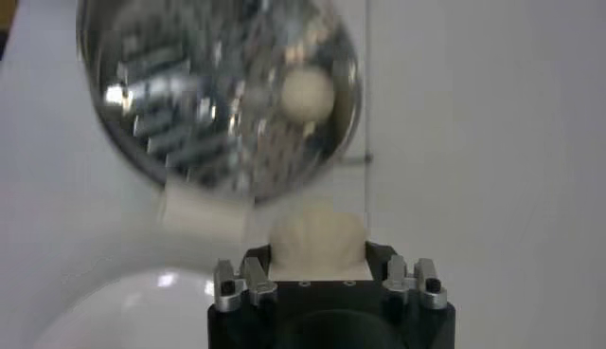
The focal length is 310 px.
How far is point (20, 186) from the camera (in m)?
0.400
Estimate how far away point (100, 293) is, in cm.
39.7
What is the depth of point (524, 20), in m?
0.723
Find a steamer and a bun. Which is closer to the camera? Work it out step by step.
Steamer: at (213, 96), depth ~ 37.9 cm
Bun: at (317, 242), depth ~ 22.7 cm
Compare the depths: 22.7 < 37.9
Closer: bun
